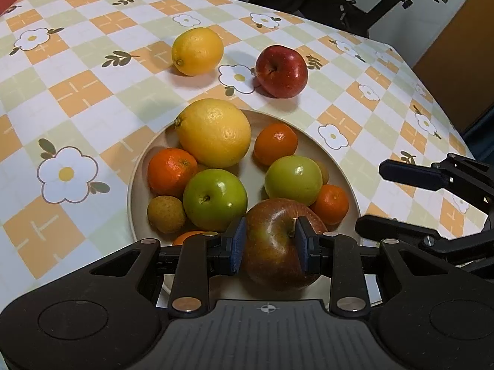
teleop here, will the lemon at x=213, y=128 fit between the pads at 4.5 in open?
[A] No [B] Yes
Answer: B
Which of the dark apple at x=271, y=262 and the lemon at x=213, y=128 is the camera farther from?
[A] the dark apple [B] the lemon
Answer: B
